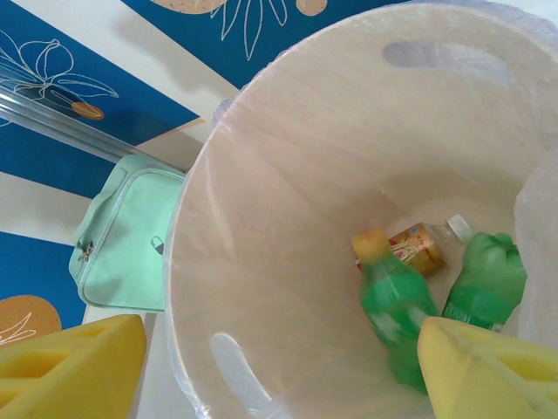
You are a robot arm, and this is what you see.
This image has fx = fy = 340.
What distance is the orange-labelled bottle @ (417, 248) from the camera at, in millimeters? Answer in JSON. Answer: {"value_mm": 377}
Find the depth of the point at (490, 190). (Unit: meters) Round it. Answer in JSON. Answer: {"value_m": 0.32}
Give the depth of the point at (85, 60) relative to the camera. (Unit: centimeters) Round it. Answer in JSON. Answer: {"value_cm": 52}
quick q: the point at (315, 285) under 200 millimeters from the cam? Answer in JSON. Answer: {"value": false}
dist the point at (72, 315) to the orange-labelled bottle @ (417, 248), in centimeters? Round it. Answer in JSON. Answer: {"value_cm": 68}
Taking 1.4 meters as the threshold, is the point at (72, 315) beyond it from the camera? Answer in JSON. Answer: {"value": false}
